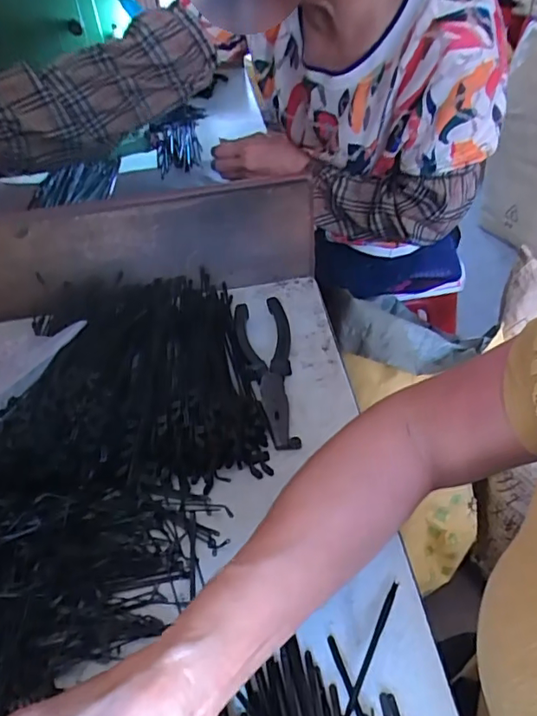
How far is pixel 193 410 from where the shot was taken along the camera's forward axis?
0.429 m

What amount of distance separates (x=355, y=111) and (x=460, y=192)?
0.168 m

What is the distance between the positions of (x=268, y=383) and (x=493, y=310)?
4.827 ft

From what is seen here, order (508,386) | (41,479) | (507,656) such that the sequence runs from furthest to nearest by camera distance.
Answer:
(41,479), (508,386), (507,656)

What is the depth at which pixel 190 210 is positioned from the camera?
0.540 meters

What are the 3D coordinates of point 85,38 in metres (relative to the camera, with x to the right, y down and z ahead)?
(-0.271, -0.472, 0.792)

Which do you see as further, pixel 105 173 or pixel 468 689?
pixel 105 173

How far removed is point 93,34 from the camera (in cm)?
79.2

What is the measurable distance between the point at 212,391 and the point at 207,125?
74.6cm

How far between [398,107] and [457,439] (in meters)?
0.456

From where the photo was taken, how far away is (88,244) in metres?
0.552

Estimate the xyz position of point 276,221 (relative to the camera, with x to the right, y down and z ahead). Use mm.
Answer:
(8, -141, 552)

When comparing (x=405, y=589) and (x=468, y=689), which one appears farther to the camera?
(x=468, y=689)

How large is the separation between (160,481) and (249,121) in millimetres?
897

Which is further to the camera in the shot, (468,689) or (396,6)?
(396,6)

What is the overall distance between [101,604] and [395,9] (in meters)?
0.616

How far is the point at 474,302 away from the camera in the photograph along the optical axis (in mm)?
1691

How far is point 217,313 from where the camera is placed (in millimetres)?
567

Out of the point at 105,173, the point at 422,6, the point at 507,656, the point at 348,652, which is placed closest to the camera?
the point at 507,656

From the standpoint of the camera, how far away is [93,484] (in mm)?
403

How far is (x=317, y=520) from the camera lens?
286mm

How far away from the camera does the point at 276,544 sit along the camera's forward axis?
0.910ft

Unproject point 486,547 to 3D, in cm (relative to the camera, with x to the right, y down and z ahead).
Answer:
(39.0, 33.8, 95.8)
